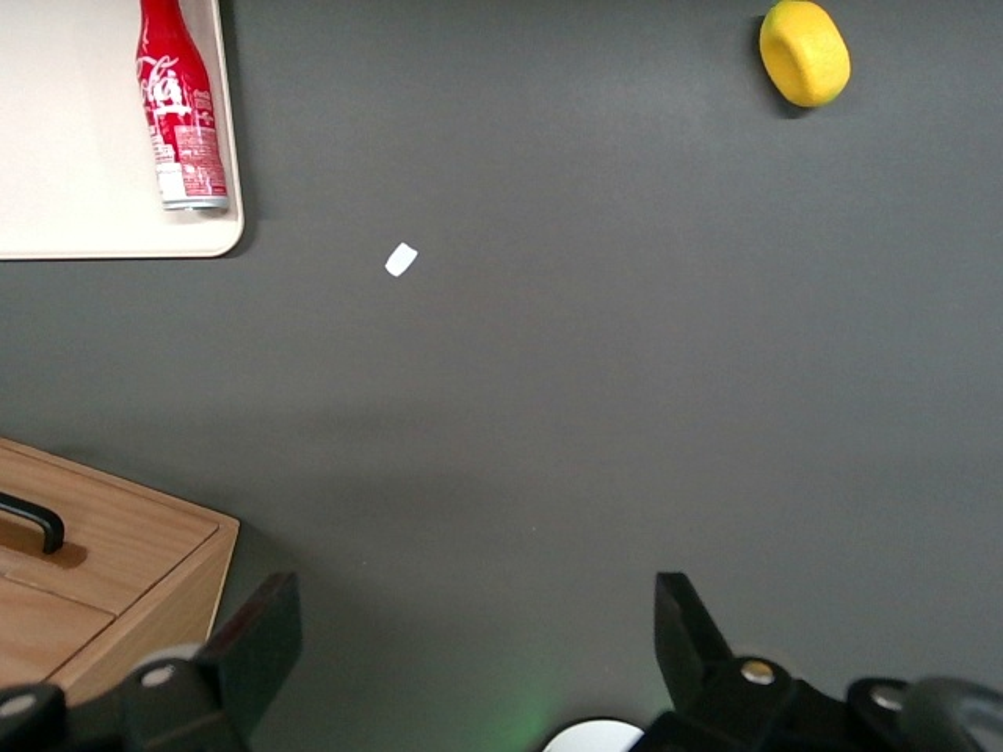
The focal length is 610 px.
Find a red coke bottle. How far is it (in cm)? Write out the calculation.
Position in the image: (173, 74)
Edges: (146, 111), (210, 98)
Apparent size = sqrt((210 - 146)**2 + (111 - 98)**2) = 65 px
Actual size ~ 5.0 cm
Distance = focal length * actual size / apparent size = 610 * 5.0 / 65 = 46.9 cm
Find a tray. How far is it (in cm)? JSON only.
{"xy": [79, 180], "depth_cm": 53.5}
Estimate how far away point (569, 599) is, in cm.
61.7
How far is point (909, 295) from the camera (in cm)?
53.7
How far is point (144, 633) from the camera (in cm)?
48.0
